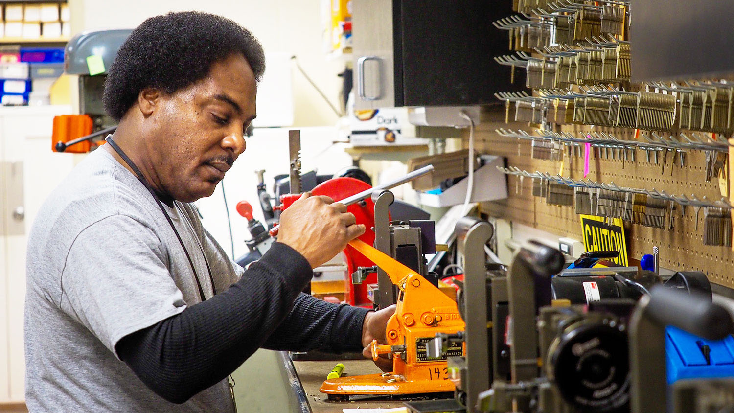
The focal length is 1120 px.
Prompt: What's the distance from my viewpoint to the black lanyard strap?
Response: 1.54 m.

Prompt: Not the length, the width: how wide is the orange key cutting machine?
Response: 0.12 m.

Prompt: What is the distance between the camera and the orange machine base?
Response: 1.65 m.

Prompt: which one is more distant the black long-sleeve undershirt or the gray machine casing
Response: The gray machine casing.

